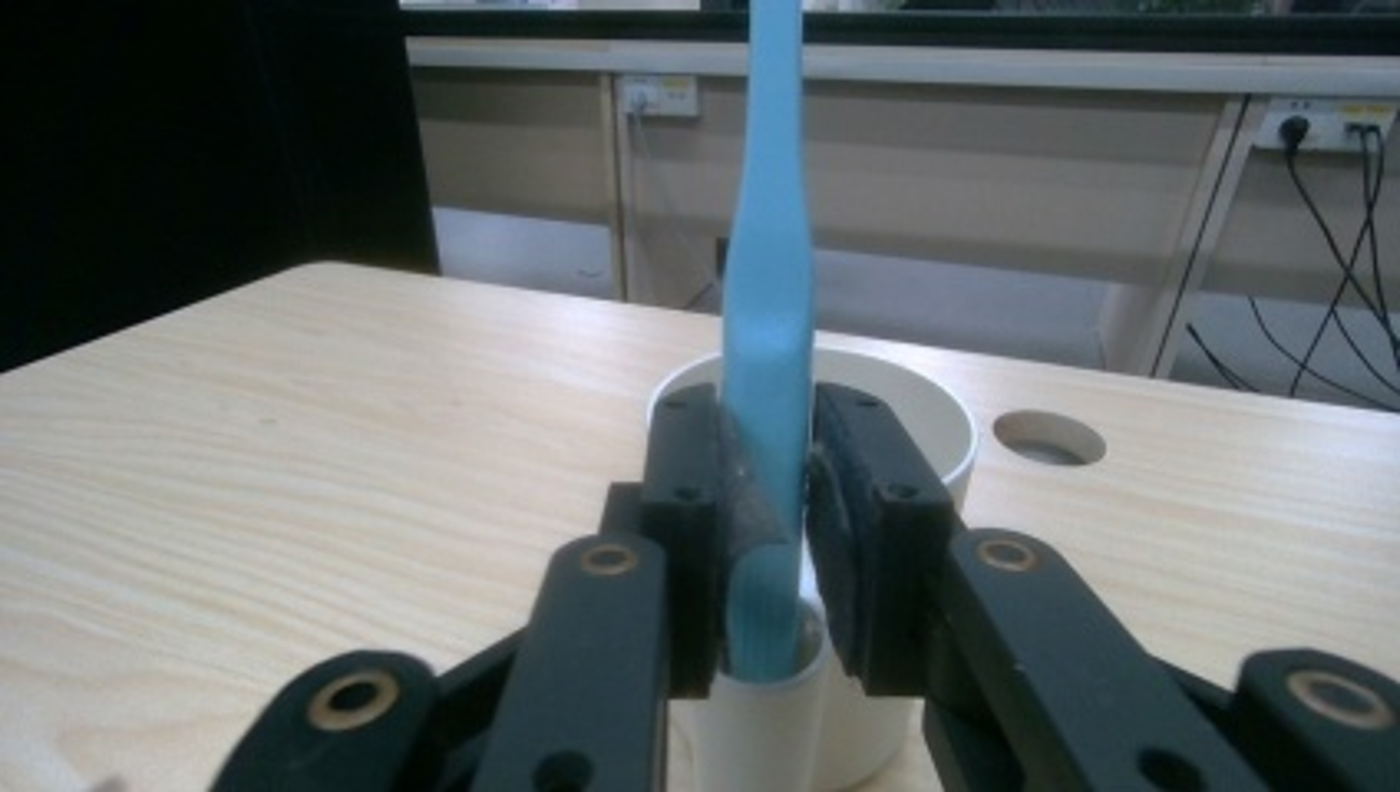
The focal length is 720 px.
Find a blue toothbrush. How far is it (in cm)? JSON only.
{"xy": [764, 397], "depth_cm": 9.3}
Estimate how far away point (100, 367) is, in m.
0.410
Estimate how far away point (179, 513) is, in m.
0.293
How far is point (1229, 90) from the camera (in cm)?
111.7
